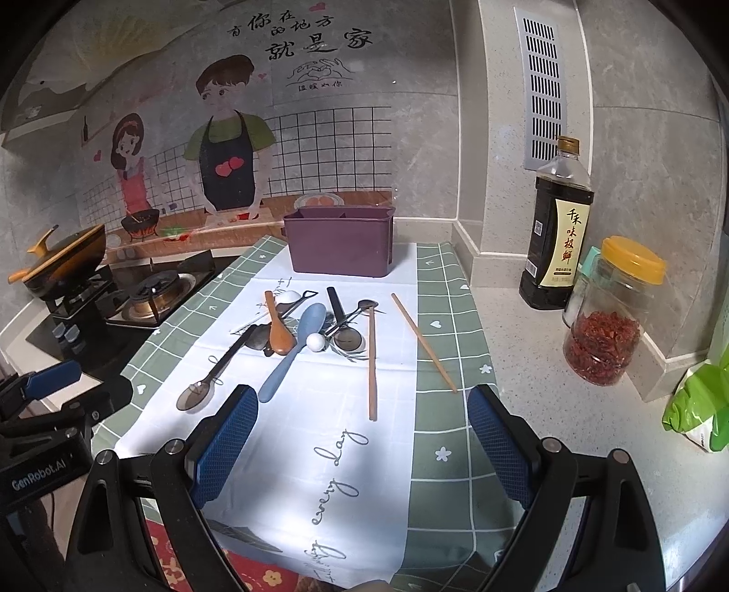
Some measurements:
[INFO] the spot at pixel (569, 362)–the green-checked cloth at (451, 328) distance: 6.6 inches
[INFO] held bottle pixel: not in frame
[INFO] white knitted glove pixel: not in frame
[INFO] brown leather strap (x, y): no brown leather strap visible
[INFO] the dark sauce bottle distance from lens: 12.4 inches
